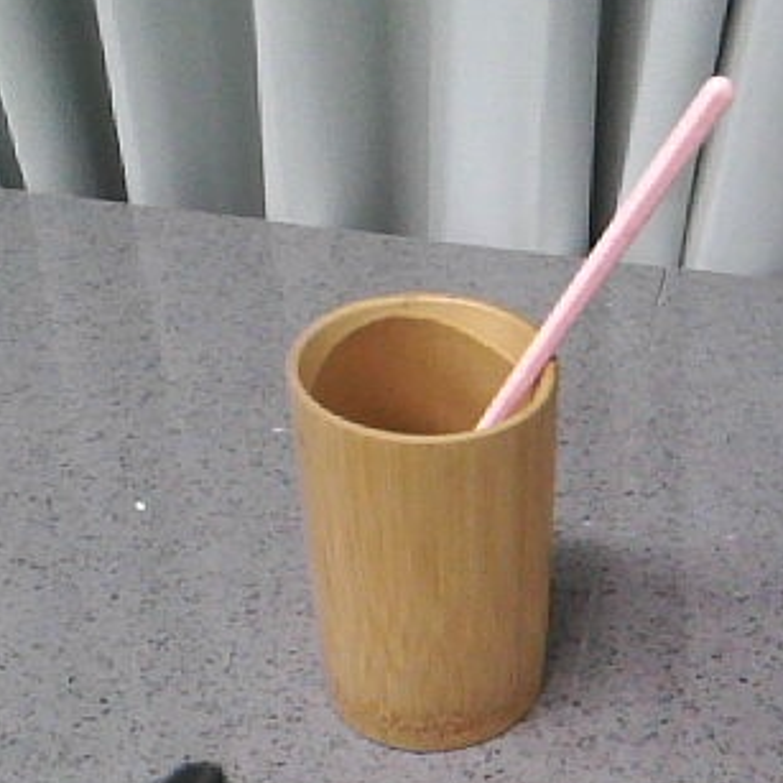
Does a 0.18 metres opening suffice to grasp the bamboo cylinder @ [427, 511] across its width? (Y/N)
Y
